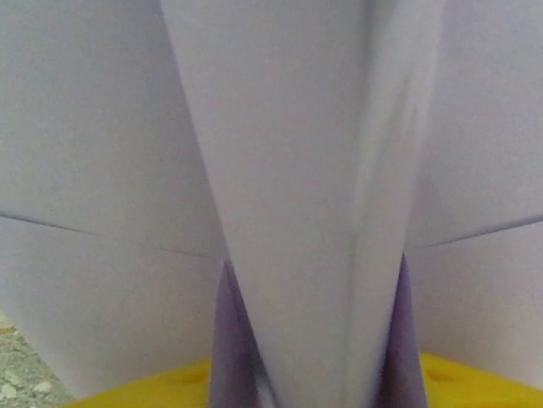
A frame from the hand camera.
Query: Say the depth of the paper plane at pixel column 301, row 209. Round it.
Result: 3 inches
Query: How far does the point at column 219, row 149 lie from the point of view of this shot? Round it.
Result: 3 inches
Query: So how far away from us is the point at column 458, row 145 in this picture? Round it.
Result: 3 inches
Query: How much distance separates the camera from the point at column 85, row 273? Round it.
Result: 3 inches
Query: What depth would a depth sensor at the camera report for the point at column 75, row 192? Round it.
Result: 3 inches
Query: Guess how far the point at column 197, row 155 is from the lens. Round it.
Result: 3 inches
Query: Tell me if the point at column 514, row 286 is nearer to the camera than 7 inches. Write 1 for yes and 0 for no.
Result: 1
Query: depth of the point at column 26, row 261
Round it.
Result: 3 inches
